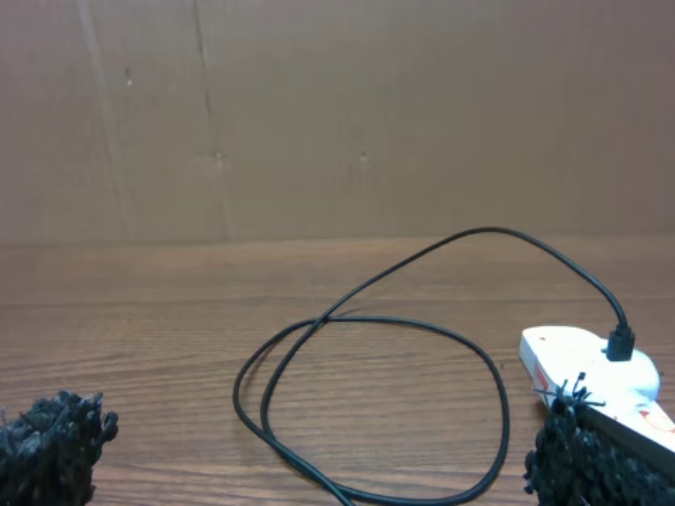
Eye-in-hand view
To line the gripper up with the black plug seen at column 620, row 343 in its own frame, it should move 186 mm right and 102 mm down.
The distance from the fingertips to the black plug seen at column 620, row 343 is 270 mm.
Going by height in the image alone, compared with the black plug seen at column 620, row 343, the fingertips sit lower.
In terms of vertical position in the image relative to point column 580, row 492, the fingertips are further up.
